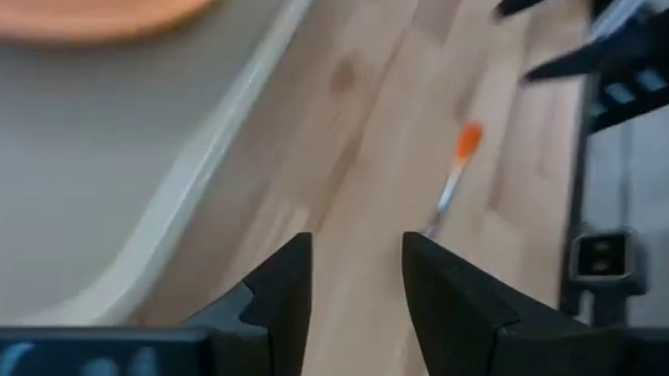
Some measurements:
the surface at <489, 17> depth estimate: 40.7 cm
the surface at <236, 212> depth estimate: 22.3 cm
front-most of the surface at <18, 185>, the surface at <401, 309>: the surface at <18, 185>
